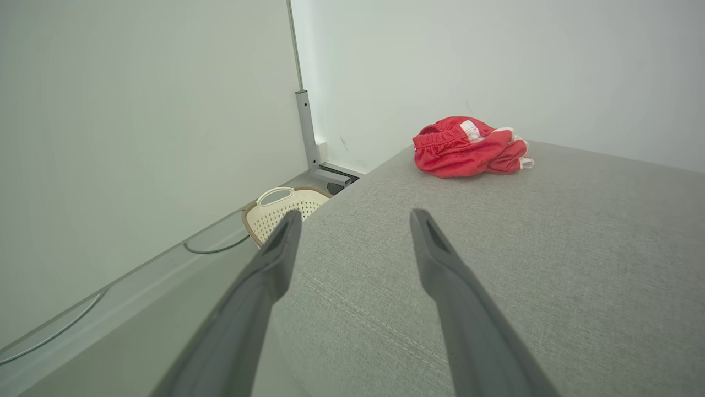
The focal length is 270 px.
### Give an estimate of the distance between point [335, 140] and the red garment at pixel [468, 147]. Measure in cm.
Going straight from point [335, 140] to the red garment at pixel [468, 147] covers 73.1cm.

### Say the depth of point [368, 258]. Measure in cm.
Along the camera's viewing axis, point [368, 258] is 29.5cm out.

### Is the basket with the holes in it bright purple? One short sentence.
No, the basket is cream or beige.

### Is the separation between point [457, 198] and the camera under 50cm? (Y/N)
Y

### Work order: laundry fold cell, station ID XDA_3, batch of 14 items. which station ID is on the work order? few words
Station XDA_3

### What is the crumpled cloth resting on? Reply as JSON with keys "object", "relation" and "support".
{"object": "crumpled cloth", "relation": "on", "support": "grey surface"}

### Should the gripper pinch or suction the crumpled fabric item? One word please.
Pinch

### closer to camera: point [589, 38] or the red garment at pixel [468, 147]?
In the depth comparison of point [589, 38] and the red garment at pixel [468, 147], the closer one is the red garment at pixel [468, 147].

